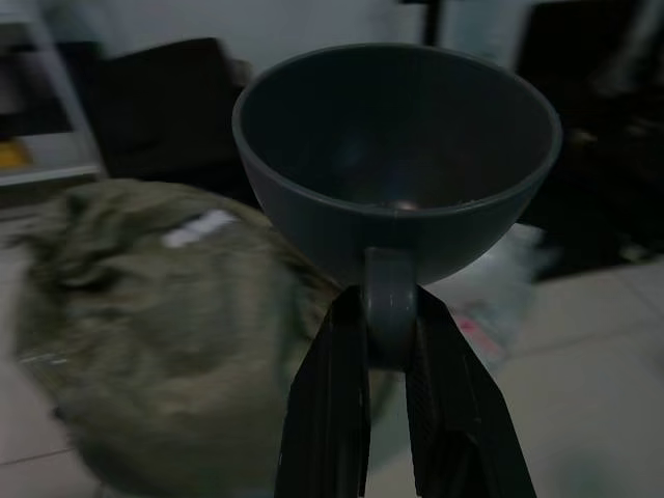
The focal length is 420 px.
- the surface at column 87, row 282 depth estimate (inches): 23.4
- point-to-point distance the surface at column 426, row 164–the surface at column 375, row 144 (inches): 0.9
- the surface at column 211, row 430 / the surface at column 87, row 282 distance (inches): 10.8
- distance camera to the surface at column 211, row 430 (inches): 20.7
- viewer distance to the surface at column 521, row 470 (inches): 2.7
